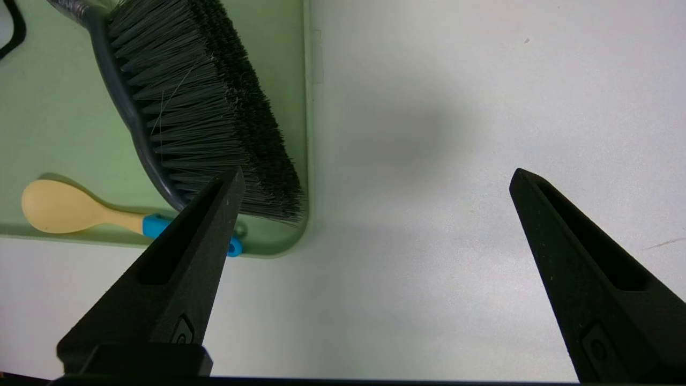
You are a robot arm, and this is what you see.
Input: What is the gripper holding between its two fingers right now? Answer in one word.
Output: Nothing
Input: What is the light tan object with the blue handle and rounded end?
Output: It looks like a spoon with a blue handle.
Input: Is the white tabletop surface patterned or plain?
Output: Mostly plain, with faint marks
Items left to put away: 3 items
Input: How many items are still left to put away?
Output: 3 items
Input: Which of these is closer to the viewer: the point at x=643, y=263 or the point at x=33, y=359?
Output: the point at x=643, y=263
